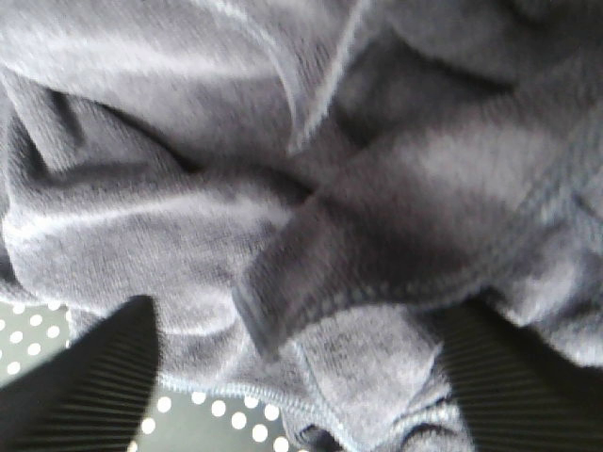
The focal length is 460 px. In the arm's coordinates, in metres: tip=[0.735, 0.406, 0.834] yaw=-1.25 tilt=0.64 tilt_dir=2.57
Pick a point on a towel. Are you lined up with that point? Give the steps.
Towel: at (311, 173)
Where the gripper would land, going straight down: (299, 327)
Error right in the image ≈ -0.019 m, after correcting for the viewing angle (in raw pixels, the point is right of the landing spot)
Error up in the image ≈ 0.016 m
Image right, in the arm's axes = (cos(yaw), sin(yaw)) = (cos(-1.25), sin(-1.25)) = (0.315, -0.949)
Image up, in the arm's axes = (-sin(yaw), cos(yaw)) = (0.949, 0.315)
Move = error right * image right + error up * image up = -0.019 * (0.315, -0.949) + 0.016 * (0.949, 0.315) = (0.009, 0.023) m
Goal = tip + move = (0.735, 0.406) + (0.009, 0.023) = (0.744, 0.429) m
Distance to move = sqrt(0.009^2 + 0.023^2) = 0.025 m
Lined up (within 0.02 m)? 0.025 >= 0.02, so no
